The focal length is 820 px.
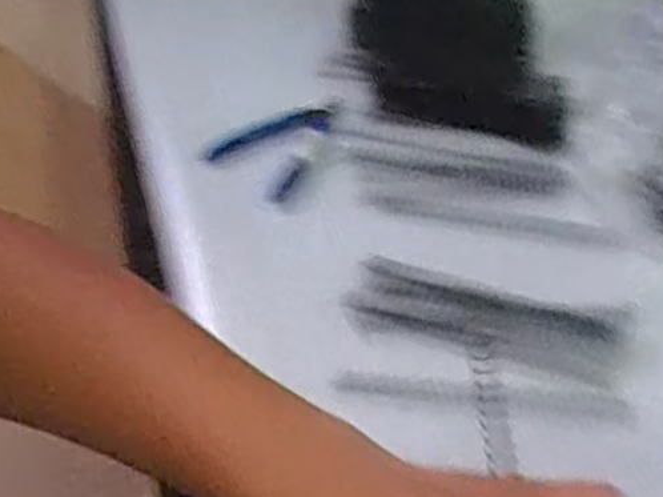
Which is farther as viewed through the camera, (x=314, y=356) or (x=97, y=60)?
(x=97, y=60)

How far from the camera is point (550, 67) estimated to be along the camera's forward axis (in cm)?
65.9

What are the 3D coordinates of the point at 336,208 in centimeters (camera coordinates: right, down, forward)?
(0.4, -2.7, 55.5)

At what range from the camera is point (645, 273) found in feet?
1.70

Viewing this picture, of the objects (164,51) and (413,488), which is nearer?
(413,488)

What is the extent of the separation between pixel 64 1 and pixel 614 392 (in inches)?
26.09

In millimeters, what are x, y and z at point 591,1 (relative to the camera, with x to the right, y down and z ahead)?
(236, -223, 715)

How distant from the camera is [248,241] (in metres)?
0.53

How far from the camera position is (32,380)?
0.33 metres

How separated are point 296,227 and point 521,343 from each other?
16.4cm

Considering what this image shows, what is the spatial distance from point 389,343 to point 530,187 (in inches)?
6.76

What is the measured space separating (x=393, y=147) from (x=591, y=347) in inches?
8.42

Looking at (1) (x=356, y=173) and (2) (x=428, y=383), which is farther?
(1) (x=356, y=173)

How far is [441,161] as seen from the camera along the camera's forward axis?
59.3cm

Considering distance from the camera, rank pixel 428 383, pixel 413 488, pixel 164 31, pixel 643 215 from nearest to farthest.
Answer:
pixel 413 488
pixel 428 383
pixel 643 215
pixel 164 31

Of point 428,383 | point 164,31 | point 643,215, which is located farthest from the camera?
point 164,31

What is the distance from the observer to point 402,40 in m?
0.70

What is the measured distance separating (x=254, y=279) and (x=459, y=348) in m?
0.13

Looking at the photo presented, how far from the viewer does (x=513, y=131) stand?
2.066 ft

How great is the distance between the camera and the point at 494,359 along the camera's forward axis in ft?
1.55

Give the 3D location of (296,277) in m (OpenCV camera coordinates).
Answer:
(-0.021, 0.017, 0.509)

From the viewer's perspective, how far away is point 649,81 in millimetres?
591

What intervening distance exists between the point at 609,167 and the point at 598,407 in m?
0.18
